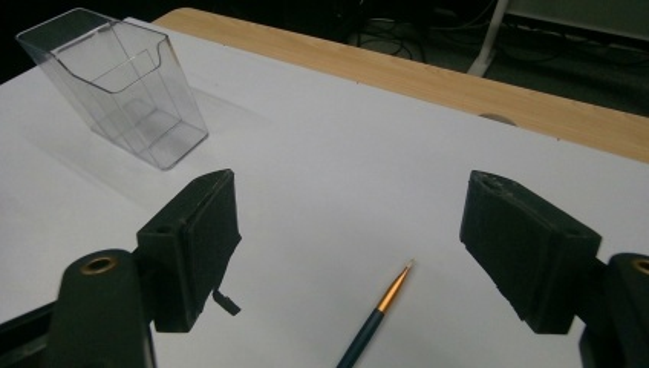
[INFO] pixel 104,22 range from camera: 11.2 inches
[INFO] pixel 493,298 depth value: 8.6 inches
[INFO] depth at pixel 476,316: 8.4 inches
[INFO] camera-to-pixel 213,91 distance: 14.7 inches
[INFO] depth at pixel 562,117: 13.6 inches
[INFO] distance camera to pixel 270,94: 14.4 inches
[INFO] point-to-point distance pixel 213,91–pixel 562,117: 14.9 inches
